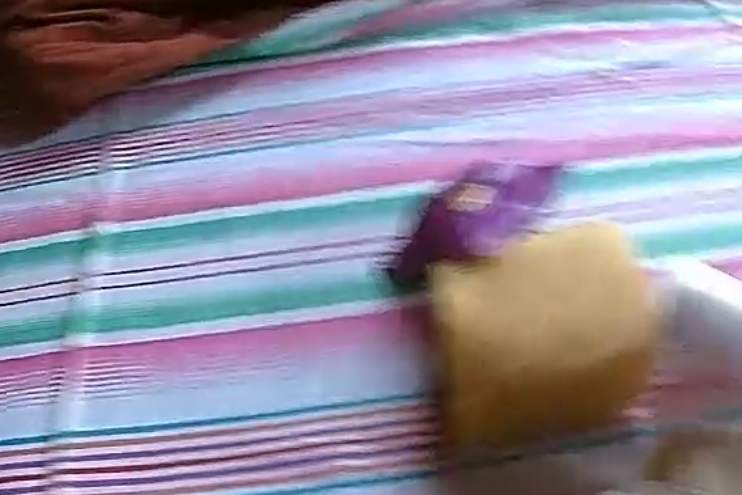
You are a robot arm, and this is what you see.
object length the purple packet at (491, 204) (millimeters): 74
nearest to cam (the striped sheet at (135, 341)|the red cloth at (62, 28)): striped sheet
